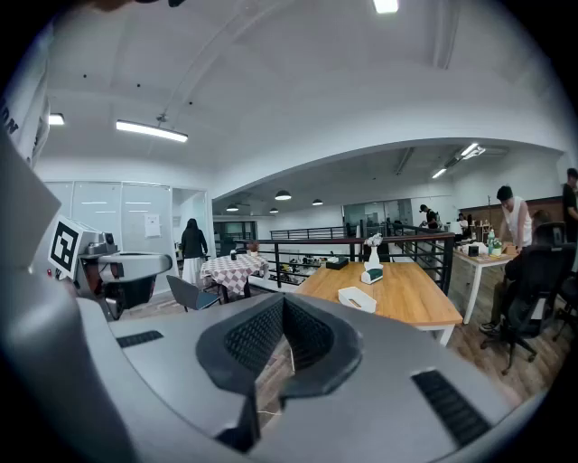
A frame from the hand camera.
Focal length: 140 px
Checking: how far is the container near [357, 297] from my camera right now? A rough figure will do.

0.7m.

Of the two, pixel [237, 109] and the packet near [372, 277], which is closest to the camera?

The packet near [372, 277].

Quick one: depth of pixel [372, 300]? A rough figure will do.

0.6m.

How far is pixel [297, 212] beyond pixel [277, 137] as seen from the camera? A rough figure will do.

5.7m.

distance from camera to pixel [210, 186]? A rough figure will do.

3.4m.

